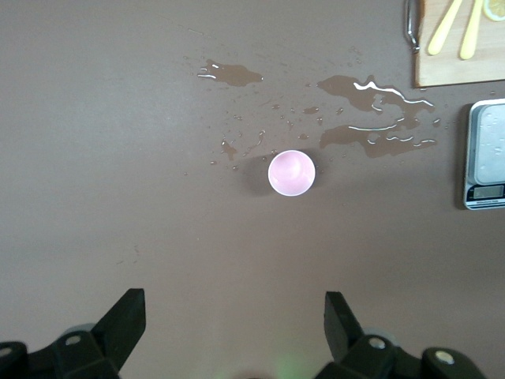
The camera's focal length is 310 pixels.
Do you know how wide the cup seen at <290, 173> is? Roughly is fine.
Answer: 3 inches.
Next, the distance between the wet patches seen at <373, 107> and the cup seen at <290, 173>. Roughly is fine.
Answer: 8 inches.
How far into the scene is the cup seen at <290, 173>, counting from the camera? Roughly is fine.
Answer: 23 inches.
